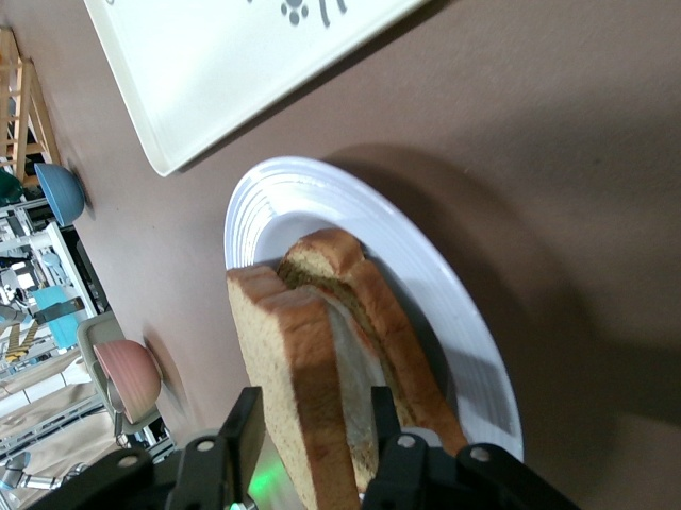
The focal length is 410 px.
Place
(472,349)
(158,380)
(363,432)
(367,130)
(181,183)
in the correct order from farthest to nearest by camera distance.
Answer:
1. (158,380)
2. (181,183)
3. (367,130)
4. (363,432)
5. (472,349)

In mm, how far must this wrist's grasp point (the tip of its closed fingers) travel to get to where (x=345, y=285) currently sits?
58

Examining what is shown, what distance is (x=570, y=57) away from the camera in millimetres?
121

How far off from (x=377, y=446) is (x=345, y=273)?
0.086m

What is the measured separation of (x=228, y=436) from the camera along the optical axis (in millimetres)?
122

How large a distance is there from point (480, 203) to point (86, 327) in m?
1.676

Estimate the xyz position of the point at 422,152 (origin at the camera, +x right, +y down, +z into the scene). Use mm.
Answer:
(34, -44, 174)

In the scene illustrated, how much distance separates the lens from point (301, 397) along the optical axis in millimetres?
156

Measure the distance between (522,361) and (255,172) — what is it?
6.14 inches

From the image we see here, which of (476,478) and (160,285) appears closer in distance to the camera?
(476,478)

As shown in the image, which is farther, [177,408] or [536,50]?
[177,408]

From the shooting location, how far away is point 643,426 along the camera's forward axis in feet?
0.475

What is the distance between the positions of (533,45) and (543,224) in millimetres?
59

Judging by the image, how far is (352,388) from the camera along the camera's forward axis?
179mm

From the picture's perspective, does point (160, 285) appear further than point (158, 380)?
No

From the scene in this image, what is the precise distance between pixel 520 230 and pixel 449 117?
5.1 cm

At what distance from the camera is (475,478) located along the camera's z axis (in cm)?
10.0

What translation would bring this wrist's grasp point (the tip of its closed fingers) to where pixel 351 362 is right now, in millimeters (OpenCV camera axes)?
(15, -13, 18)

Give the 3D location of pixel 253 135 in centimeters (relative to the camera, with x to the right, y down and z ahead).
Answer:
(-5.9, -8.0, 27.0)

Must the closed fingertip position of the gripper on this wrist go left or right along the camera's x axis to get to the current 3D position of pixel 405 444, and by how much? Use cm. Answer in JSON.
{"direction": "right", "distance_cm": 2.8}

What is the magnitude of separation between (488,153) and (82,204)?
938 millimetres

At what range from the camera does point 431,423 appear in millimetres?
173

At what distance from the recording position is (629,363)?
0.140m

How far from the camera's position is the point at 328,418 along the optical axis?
16.1cm

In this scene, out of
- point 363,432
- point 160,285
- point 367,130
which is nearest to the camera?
point 363,432

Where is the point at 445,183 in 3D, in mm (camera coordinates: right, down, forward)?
(43, -31, 171)

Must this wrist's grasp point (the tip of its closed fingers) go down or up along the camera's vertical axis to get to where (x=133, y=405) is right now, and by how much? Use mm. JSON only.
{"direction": "down", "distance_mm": 266}
